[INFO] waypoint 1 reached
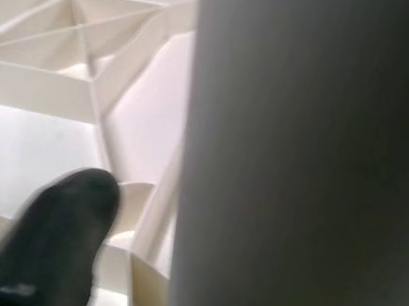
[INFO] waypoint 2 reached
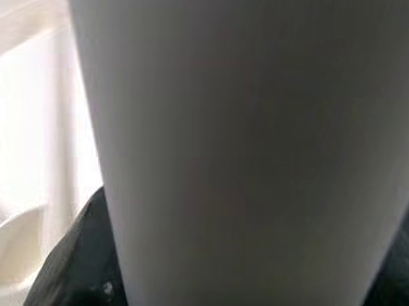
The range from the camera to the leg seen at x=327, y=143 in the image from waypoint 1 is 5.7 centimeters.
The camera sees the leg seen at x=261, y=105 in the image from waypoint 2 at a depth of 4.7 centimeters.
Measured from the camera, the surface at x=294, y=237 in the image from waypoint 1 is 6.4 centimeters away.
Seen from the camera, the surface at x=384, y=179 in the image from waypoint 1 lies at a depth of 5.6 centimeters.
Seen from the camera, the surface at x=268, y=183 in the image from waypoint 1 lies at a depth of 6.1 centimeters.
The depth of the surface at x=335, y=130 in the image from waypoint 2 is 4.8 centimeters.
